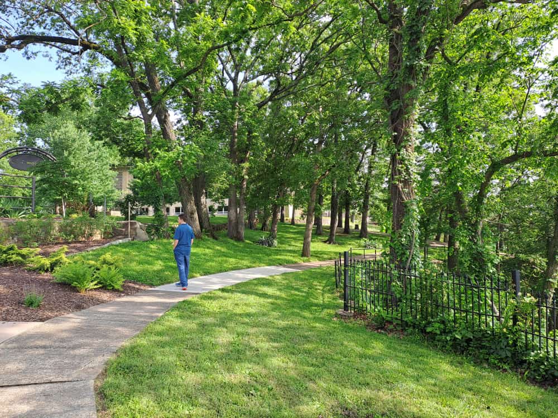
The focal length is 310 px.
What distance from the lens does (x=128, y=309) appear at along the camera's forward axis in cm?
635

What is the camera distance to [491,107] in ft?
28.8

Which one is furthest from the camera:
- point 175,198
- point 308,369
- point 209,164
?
point 175,198

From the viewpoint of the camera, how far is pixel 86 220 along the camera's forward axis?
13719 millimetres

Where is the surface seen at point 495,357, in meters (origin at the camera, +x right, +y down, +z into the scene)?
(3.48, 2.40, 5.02)

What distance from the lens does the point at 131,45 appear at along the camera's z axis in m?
13.2

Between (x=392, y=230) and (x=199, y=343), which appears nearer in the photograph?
(x=199, y=343)

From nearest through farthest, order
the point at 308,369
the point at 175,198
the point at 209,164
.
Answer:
1. the point at 308,369
2. the point at 209,164
3. the point at 175,198

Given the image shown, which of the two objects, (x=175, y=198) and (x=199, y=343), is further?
(x=175, y=198)

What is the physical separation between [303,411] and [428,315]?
3957 mm

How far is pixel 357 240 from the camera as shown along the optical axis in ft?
95.1

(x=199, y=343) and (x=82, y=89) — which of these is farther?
(x=82, y=89)

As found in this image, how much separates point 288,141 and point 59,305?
1768cm

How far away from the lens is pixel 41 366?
12.0 ft

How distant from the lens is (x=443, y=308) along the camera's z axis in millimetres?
5906

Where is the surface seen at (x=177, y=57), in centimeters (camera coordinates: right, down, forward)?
(-434, -647, 1325)

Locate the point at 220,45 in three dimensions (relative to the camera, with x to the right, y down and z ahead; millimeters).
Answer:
(-2155, -6031, 11500)

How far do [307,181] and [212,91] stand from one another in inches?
315

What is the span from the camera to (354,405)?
10.8ft

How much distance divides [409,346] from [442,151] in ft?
17.2

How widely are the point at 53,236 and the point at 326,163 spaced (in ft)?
41.0

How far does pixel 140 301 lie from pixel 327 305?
14.7 ft

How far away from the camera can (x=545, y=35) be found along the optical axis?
24.9 feet
